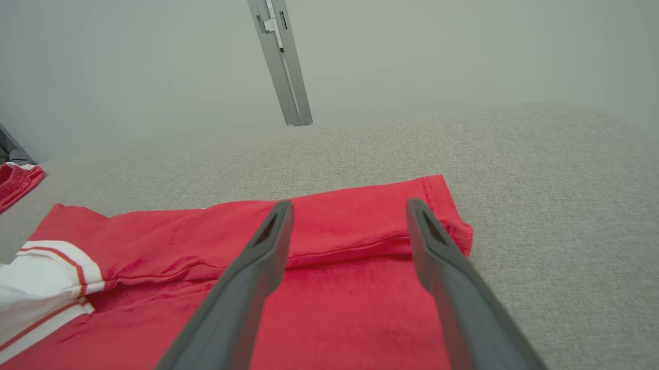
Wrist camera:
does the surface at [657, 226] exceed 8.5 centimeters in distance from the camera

Yep

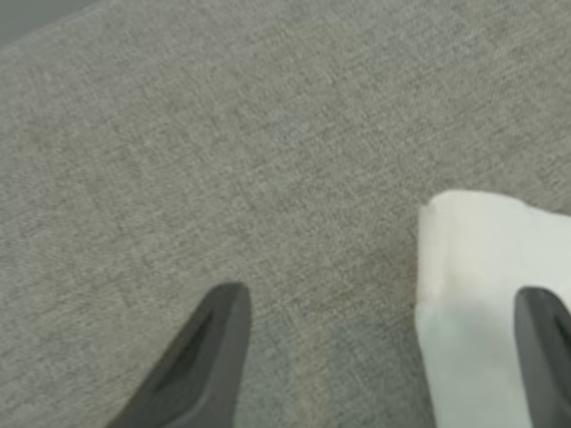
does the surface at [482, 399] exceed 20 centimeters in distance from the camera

Nope

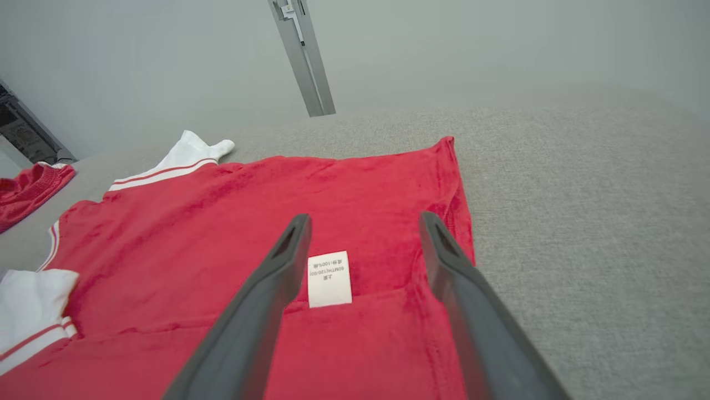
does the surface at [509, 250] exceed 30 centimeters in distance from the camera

Nope

